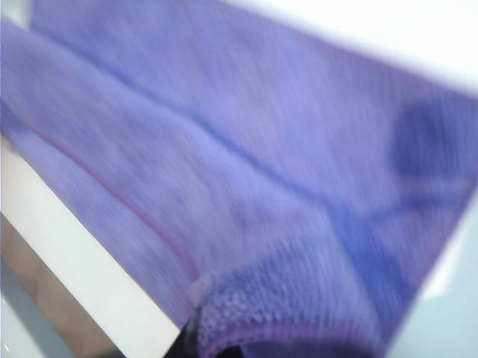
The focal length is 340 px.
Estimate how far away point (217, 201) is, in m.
0.161
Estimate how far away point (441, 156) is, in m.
0.114
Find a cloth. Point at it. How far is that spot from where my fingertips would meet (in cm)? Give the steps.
Where the fingertips would meet: pixel (211, 310), depth ≈ 9.6 cm
Cloth: pixel (276, 179), depth ≈ 14.7 cm
Forward = object depth - fingertip depth = 14.7 - 9.6 = 5.1 cm
Right of the fingertips ≈ 2.3 cm
Down from the fingertips ≈ -3.7 cm
Straight-line distance = √(forward² + right² + down²) = √(5.1² + 2.3² + (-3.7)²) = 6.7 cm
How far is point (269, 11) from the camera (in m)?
0.151
